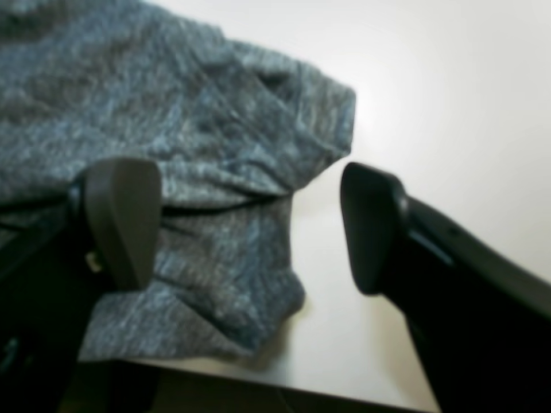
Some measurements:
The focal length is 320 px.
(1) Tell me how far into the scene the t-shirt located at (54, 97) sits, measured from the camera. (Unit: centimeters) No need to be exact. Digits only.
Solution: 13
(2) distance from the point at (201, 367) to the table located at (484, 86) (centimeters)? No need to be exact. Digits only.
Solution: 21
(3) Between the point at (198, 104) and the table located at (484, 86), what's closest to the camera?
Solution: point at (198, 104)
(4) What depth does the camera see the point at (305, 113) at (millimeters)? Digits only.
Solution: 148
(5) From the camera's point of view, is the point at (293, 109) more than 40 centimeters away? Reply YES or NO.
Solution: NO.
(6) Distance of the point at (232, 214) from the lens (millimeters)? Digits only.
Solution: 148
